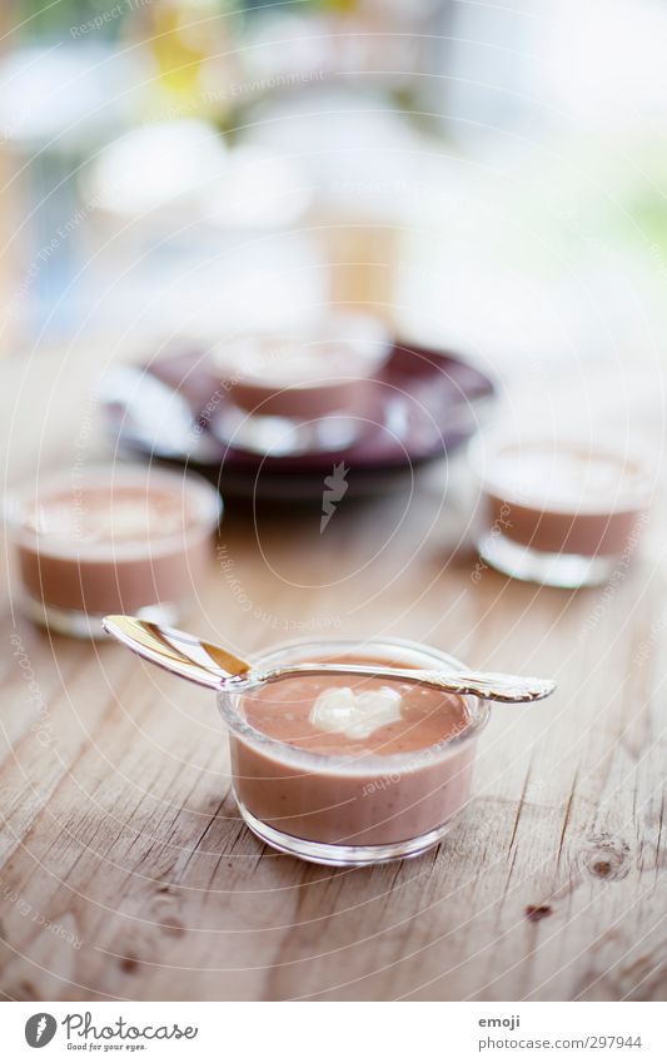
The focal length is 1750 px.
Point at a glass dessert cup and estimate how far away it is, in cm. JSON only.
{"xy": [348, 781], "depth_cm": 50.9}
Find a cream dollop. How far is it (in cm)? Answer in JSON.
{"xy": [356, 710], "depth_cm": 54.0}
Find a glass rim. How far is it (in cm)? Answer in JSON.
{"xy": [362, 760], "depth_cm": 51.0}
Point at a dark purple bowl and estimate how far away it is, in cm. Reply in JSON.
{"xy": [373, 462], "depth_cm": 71.4}
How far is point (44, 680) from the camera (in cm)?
61.5
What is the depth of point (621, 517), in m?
0.695
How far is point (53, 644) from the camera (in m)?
0.640
